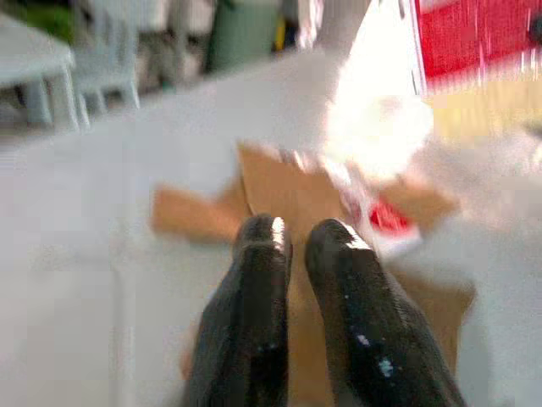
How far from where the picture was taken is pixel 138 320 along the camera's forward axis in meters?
0.118

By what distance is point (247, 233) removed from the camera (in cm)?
9.0

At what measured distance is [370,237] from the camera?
7.10 inches

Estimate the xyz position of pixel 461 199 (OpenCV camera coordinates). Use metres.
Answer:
(0.142, -0.002, 0.255)

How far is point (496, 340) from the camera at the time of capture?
15.5 cm

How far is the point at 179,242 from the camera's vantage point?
14.7 cm

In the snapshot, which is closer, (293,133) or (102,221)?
(102,221)

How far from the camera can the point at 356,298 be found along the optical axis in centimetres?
6.4

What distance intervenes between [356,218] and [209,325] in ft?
0.448

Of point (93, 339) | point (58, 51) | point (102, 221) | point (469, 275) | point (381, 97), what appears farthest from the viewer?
point (58, 51)

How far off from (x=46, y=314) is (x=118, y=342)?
0.025 meters

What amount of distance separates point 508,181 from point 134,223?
32.3 centimetres

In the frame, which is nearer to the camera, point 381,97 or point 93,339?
point 93,339

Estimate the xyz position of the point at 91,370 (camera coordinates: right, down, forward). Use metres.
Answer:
(-0.054, 0.050, 0.103)

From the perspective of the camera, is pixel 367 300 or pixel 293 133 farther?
pixel 293 133

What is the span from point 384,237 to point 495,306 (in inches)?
2.52

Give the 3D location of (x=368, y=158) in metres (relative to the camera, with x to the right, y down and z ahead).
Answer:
(0.074, -0.033, 0.262)

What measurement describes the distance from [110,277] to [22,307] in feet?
0.088

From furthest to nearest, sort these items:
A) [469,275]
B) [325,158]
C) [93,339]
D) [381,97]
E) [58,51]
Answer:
1. [58,51]
2. [381,97]
3. [325,158]
4. [469,275]
5. [93,339]

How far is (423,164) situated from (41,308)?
0.274 m

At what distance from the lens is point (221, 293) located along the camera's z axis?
0.068 meters

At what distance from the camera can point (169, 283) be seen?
0.432 ft

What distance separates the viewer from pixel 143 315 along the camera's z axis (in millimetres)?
119
